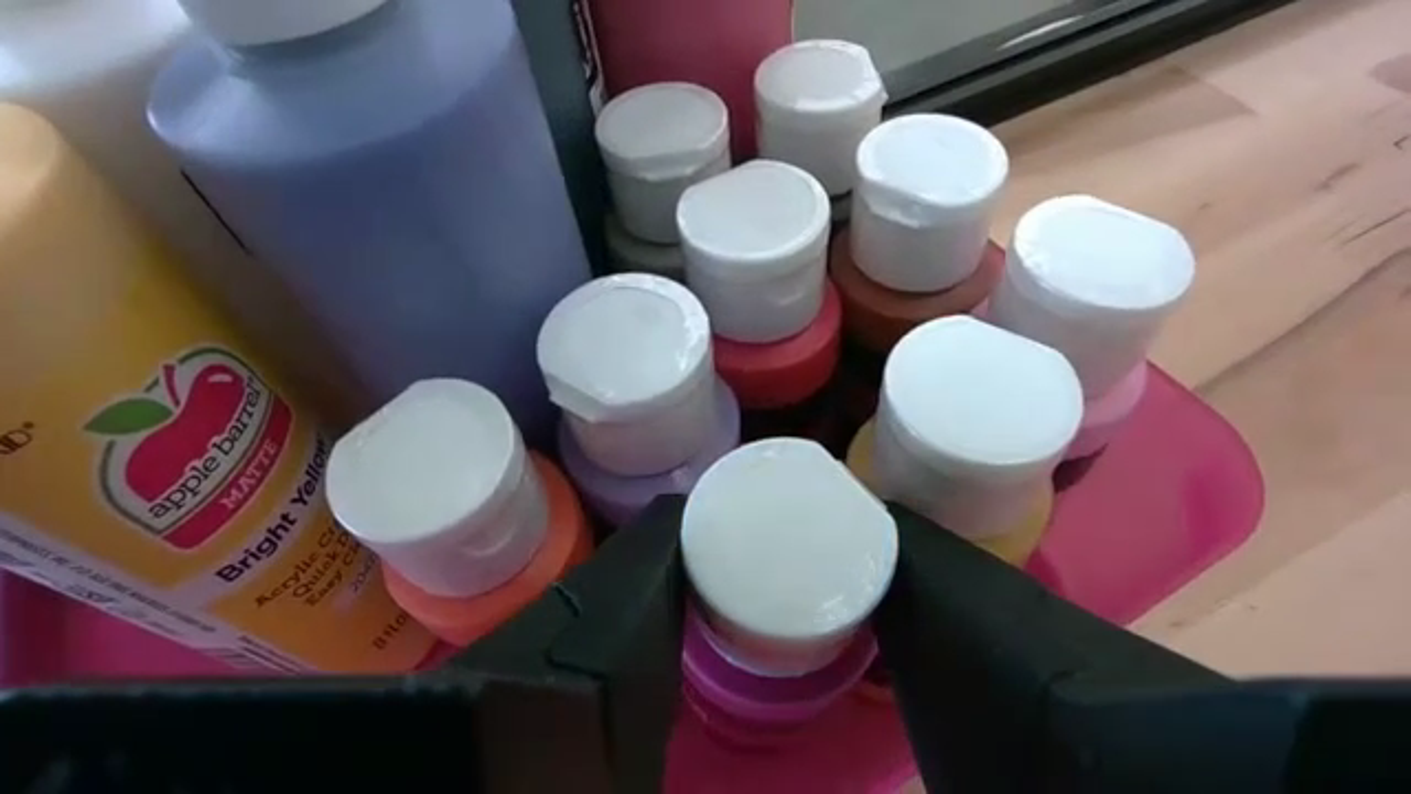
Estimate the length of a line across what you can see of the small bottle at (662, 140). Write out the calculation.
Physical size: about 3.2 cm
Edge pixels: (662, 84), (662, 243)
Apparent size = 243 - 84 = 159 px
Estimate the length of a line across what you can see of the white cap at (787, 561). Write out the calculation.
Physical size: about 2.6 cm
Edge pixels: (702, 476), (853, 628)
Apparent size = sqrt((853 - 702)^2 + (628 - 476)^2) = 214 px
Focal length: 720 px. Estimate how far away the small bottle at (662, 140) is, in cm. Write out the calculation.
Distance from the camera = focal length * physical size / apparent size = 720 * 3.2 / 159 = 14.5 cm
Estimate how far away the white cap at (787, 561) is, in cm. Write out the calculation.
Distance from the camera = focal length * physical size / apparent size = 720 * 2.6 / 214 = 8.7 cm
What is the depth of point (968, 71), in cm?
28.6
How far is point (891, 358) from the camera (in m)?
0.102
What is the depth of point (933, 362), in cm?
10.0
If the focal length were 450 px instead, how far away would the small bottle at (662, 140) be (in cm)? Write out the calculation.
Distance from the camera = focal length * physical size / apparent size = 450 * 3.2 / 159 = 9.1 cm
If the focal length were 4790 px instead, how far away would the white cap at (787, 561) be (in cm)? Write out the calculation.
Distance from the camera = focal length * physical size / apparent size = 4790 * 2.6 / 214 = 58.2 cm
